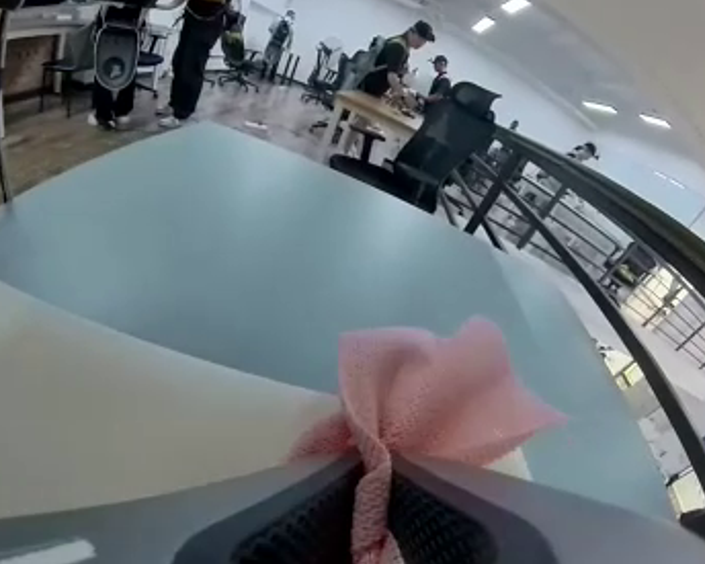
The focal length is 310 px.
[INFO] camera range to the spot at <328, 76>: 198.4 inches
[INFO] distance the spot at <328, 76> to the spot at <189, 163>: 231.0 inches
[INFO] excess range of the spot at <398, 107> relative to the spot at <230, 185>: 76.6 inches
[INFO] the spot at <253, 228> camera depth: 12.6 inches
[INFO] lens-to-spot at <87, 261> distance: 7.9 inches
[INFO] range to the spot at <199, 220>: 11.7 inches
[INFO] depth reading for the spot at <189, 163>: 14.7 inches
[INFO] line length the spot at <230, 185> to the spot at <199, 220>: 3.7 inches
